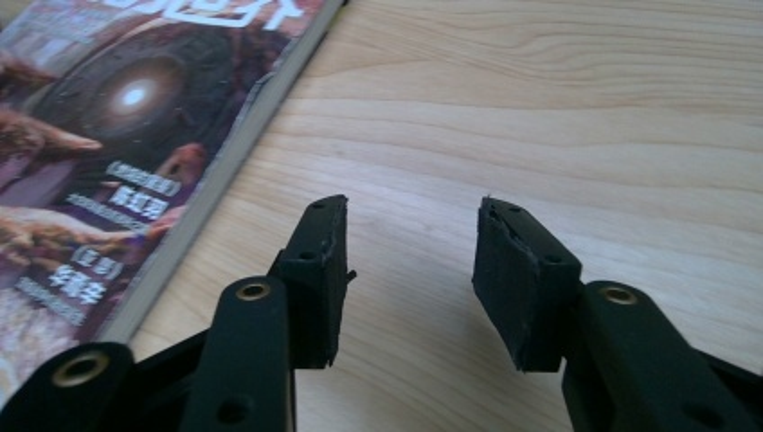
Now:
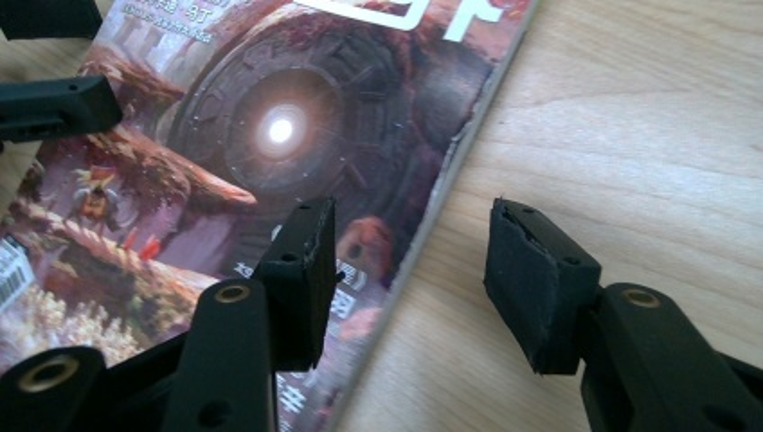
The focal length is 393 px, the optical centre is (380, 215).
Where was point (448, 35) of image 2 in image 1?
[266, 26]
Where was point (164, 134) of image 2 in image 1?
[31, 107]
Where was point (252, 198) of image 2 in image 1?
[97, 145]
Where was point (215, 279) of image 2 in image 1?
[45, 211]
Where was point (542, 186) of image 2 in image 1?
[332, 123]
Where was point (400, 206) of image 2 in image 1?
[215, 132]
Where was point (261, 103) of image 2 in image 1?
[123, 80]
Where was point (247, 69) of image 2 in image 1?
[116, 59]
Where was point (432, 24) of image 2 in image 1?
[258, 22]
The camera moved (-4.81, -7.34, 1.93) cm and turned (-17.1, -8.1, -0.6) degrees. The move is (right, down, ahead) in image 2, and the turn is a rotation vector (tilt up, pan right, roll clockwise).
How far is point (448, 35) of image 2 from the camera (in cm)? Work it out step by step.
In image 1: (266, 26)
Lens distortion: small
With the camera's turn undone = (266, 26) rotated by (17.1, 8.1, 0.6) degrees = (309, -139)
Shift in y = -139 - 35 = -174 px
Pixels from centre = -139 - 215 = -354 px
Depth = (focal length * move down - pixels from centre * move ahead) / shift = (393 * (-7.34) - (-354) * 1.93) / (-174) = (-2884.62 - (-683.22)) / (-174) = -2201.4 / (-174) = 12.7 cm
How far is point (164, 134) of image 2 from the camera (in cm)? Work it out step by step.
In image 1: (31, 107)
Lens distortion: small
With the camera's turn undone = (31, 107) rotated by (17.1, 8.1, 0.6) degrees = (85, -17)
Shift in y = -17 - 134 = -151 px
Pixels from centre = -17 - 215 = -232 px
Depth = (focal length * move down - pixels from centre * move ahead) / shift = (393 * (-7.34) - (-232) * 1.93) / (-151) = (-2884.62 - (-447.76)) / (-151) = -2436.86 / (-151) = 16.1 cm
